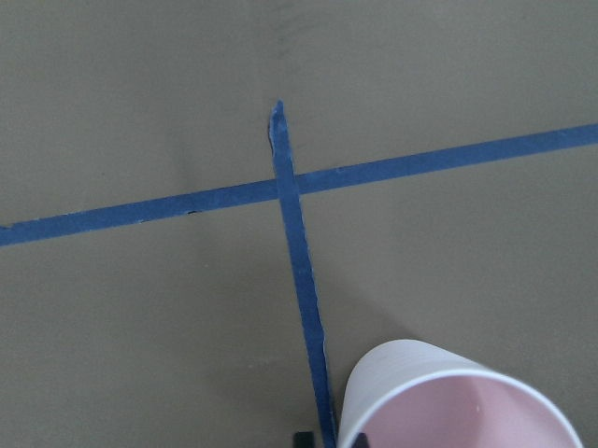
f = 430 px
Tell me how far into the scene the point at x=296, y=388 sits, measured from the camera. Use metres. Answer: From the viewpoint of this photo, the point at x=296, y=388 is 0.21 m away.
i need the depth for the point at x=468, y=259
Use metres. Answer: The camera is separated from the point at x=468, y=259 by 0.22 m.
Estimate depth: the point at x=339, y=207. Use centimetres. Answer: The point at x=339, y=207 appears at a camera distance of 22 cm.
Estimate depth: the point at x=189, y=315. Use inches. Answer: The estimated depth of the point at x=189, y=315 from the camera is 8 in.
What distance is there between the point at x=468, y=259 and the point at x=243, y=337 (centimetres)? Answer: Measured point to point, the point at x=468, y=259 and the point at x=243, y=337 are 12 cm apart.
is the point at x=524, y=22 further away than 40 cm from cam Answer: no
